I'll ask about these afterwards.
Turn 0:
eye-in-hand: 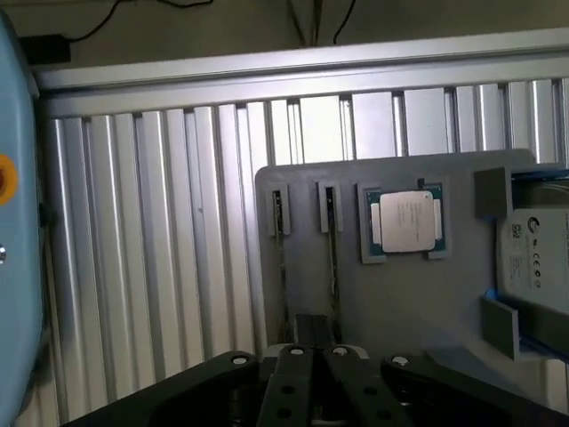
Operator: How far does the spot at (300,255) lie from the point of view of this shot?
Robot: Approximately 261 mm.
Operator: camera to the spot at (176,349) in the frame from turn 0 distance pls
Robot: Its depth is about 273 mm.
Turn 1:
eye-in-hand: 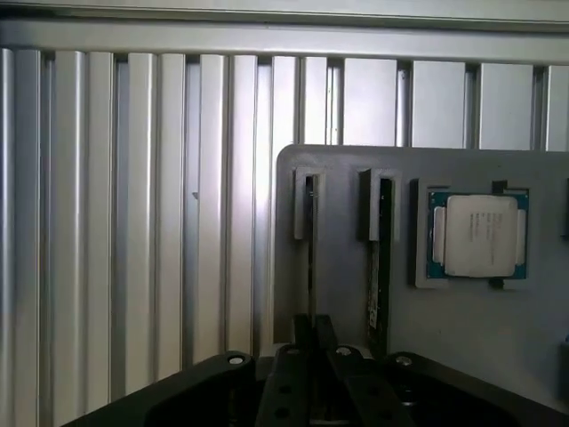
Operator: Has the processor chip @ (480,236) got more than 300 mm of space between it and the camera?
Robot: No
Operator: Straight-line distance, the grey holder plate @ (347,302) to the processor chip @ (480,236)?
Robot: Just about 77 mm.
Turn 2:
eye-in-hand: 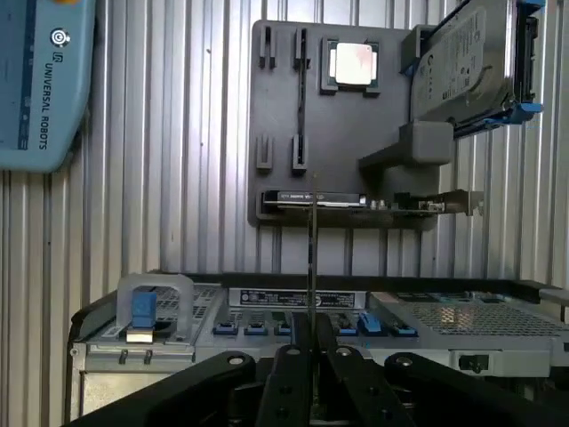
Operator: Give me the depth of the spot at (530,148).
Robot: Close to 403 mm.
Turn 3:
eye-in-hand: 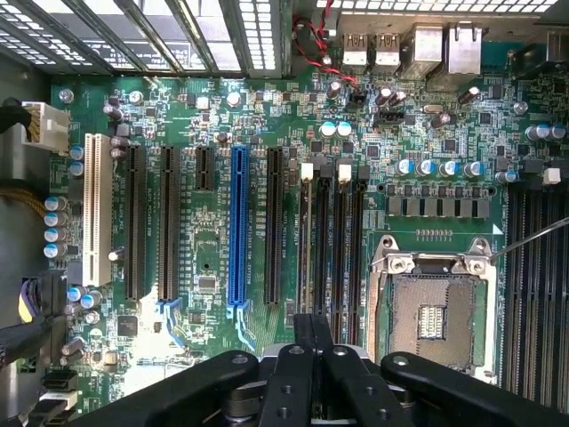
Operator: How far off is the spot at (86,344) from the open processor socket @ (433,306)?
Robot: About 210 mm.
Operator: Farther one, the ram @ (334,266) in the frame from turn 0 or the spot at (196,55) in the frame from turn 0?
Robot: The farther one is the spot at (196,55) in the frame from turn 0.
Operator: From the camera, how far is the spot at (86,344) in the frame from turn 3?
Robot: Roughly 210 mm.
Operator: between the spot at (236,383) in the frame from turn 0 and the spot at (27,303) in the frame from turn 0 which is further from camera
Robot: The farther one is the spot at (27,303) in the frame from turn 0.
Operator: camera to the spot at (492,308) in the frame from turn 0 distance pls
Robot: Around 244 mm.
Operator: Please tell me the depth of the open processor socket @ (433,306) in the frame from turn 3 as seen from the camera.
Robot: About 207 mm from the camera.
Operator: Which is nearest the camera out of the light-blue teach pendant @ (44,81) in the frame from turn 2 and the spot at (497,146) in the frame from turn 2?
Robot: Closer: the light-blue teach pendant @ (44,81) in the frame from turn 2
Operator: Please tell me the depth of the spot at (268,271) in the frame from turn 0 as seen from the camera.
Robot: The depth is 262 mm.
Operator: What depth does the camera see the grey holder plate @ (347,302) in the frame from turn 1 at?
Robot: Estimated at 191 mm.
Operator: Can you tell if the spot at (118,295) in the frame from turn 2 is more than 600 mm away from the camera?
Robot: No
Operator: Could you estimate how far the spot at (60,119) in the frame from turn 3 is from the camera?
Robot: Depth: 199 mm.
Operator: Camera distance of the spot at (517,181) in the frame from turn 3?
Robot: The depth is 204 mm.
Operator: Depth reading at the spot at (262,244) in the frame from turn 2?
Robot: It's about 380 mm away.
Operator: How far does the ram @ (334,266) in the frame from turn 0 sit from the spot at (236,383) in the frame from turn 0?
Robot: Straight line: 162 mm.
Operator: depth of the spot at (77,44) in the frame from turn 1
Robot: It's about 193 mm away.
